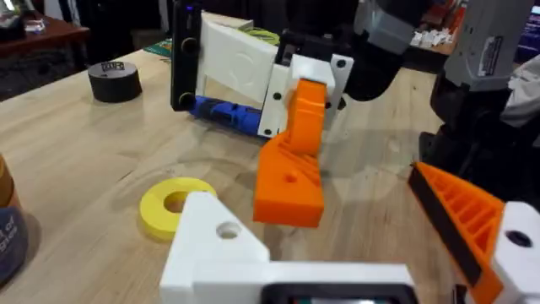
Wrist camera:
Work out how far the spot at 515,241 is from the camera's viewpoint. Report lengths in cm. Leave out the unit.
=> 13.7
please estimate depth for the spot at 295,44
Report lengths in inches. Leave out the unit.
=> 10.7
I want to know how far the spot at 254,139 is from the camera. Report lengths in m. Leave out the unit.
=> 0.510
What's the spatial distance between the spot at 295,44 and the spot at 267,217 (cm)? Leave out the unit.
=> 16.7
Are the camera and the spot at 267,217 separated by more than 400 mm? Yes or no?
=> no
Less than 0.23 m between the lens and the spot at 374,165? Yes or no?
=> no
